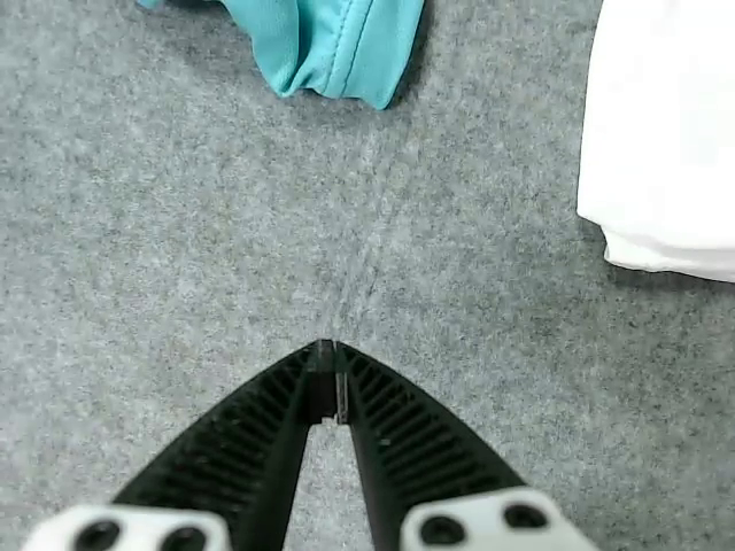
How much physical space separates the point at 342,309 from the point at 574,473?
0.360 feet

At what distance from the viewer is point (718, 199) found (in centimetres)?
18.8

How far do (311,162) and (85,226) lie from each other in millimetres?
101

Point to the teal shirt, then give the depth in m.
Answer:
(333, 47), 0.180 m

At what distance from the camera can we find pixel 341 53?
0.591ft

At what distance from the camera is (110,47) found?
0.709 feet

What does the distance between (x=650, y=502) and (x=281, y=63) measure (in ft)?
0.70

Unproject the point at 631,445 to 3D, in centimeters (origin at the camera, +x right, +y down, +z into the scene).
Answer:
(10.5, 6.7, 19.9)

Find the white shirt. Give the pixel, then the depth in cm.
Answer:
(667, 138), 19.2 cm

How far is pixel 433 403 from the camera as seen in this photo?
0.11 meters

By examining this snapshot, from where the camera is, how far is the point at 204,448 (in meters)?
0.09

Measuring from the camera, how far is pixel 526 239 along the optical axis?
0.20 m

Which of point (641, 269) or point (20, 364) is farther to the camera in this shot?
point (20, 364)

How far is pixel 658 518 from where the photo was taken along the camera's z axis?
199mm

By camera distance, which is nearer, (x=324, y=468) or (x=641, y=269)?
(x=641, y=269)

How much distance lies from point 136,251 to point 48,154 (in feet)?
0.18

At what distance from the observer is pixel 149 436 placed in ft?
0.74

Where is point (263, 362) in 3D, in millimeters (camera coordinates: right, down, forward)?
(-38, 38, 217)
